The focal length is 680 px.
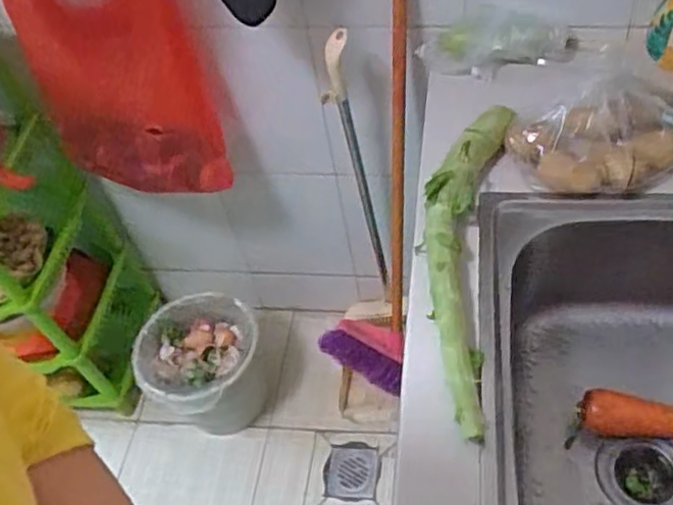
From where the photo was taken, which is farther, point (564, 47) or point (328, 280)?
point (328, 280)

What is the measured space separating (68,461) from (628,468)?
2.245ft

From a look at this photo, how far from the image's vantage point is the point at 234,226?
147.3 cm

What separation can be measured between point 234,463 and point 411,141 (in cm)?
78.3

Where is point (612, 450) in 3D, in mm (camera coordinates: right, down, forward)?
(345, 248, 829)

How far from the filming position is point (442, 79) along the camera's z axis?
3.502 ft

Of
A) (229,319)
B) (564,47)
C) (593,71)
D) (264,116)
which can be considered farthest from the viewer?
(229,319)

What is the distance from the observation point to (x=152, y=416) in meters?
1.53

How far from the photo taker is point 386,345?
1.46 m

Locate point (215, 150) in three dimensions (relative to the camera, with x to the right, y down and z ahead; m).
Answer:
(-0.199, -0.171, 1.165)

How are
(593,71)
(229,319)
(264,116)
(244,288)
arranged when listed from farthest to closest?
(244,288), (229,319), (264,116), (593,71)

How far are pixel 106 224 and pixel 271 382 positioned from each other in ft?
1.64

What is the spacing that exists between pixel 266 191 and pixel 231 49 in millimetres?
365

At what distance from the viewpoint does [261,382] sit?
1628mm

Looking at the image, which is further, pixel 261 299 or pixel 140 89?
pixel 261 299

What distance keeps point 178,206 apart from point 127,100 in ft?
1.21

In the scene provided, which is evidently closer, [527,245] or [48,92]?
[527,245]

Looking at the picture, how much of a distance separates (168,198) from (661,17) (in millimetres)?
980

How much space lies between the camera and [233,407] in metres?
1.56

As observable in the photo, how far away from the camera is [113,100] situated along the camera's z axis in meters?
1.12

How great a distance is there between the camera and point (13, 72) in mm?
1136

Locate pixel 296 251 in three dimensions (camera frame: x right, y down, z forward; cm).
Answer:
(-8.6, -0.3, 151.4)

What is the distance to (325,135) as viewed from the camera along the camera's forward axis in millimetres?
1201
